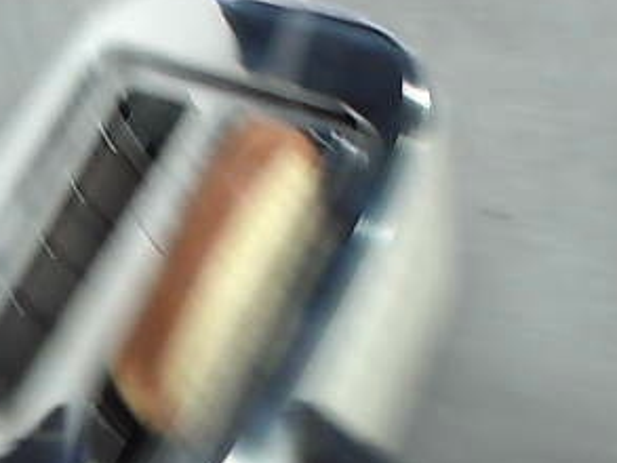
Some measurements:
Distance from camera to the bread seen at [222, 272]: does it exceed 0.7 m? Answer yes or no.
No.

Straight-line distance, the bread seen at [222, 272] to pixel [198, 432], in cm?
5.5 cm.

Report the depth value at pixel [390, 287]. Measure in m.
0.337 m.

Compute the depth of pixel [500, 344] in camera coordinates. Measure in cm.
48.4 cm.

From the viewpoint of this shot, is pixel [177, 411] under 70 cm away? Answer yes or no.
Yes.

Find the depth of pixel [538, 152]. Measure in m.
0.522 m.

